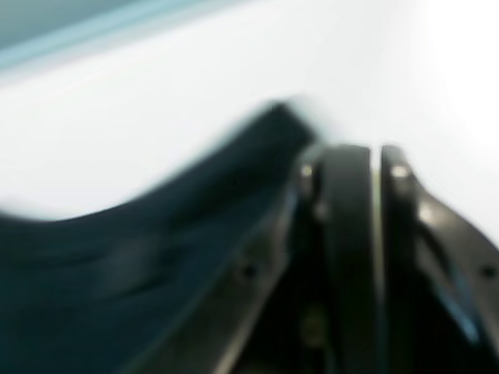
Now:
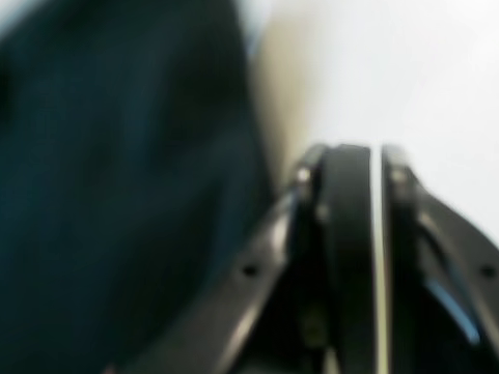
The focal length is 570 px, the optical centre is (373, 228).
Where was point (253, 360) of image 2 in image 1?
on the gripper
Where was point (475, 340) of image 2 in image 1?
on the gripper
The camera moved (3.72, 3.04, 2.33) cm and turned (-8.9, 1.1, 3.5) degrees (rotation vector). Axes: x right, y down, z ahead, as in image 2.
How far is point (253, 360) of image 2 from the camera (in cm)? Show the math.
Same point in image 1: it moves with the camera, so can't triangulate
Estimated depth ≈ 7.4 cm
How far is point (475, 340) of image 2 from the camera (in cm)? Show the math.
Same point in image 1: it moves with the camera, so can't triangulate
Estimated depth ≈ 7.3 cm
